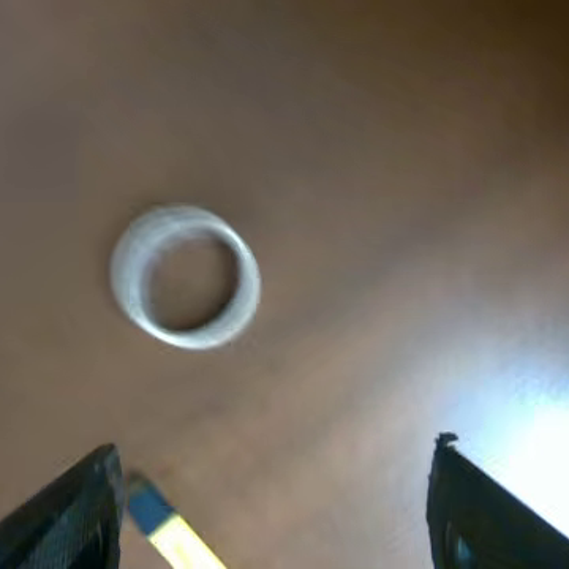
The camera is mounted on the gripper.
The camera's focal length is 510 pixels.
To line the gripper up with the yellow highlighter, it should move 8 centimeters left and 23 centimeters down.
The white tape roll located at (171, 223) is located 31 centimeters from the end effector's fingertips.
The axial distance from the jaws to the yellow highlighter is 18 centimeters.
